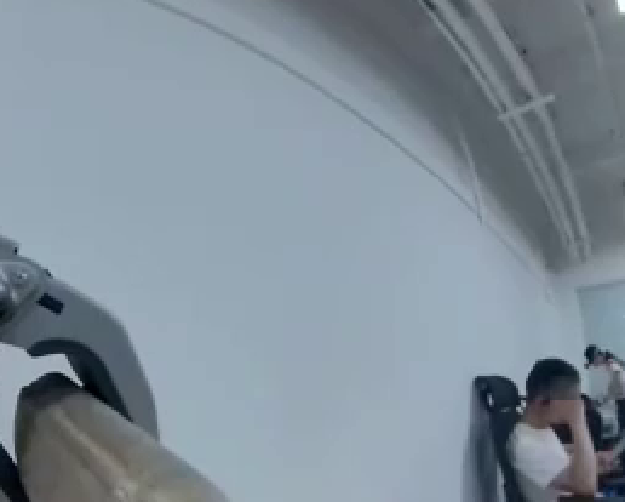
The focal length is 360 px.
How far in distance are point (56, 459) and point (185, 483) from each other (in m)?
0.063

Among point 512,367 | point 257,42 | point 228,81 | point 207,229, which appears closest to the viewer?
point 207,229

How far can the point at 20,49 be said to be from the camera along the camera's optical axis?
58.6 cm

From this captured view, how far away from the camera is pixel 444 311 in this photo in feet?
5.204

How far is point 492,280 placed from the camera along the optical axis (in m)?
2.356

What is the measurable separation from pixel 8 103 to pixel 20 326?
65.8 cm

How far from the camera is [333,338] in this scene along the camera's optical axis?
951 mm

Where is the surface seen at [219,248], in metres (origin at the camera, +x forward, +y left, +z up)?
(0.764, 0.189, 0.009)

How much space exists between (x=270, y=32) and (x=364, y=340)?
1071 millimetres

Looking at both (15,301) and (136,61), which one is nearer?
(15,301)

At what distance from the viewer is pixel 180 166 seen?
0.769m

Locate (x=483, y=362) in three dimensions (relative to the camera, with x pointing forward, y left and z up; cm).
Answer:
(184.6, -87.7, -50.2)

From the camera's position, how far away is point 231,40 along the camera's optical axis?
1.116 meters

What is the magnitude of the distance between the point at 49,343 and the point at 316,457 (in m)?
0.791

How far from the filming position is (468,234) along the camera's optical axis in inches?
86.48

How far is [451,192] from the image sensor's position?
2.180 m

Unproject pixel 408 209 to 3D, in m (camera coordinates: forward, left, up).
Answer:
(1.600, -0.384, 0.169)

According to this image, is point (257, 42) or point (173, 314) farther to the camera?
point (257, 42)

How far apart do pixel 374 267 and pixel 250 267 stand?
523mm

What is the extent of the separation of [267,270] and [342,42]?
4.834ft

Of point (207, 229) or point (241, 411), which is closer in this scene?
point (241, 411)

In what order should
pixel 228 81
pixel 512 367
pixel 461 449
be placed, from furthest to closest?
pixel 512 367 → pixel 461 449 → pixel 228 81

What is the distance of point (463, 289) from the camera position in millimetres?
1860
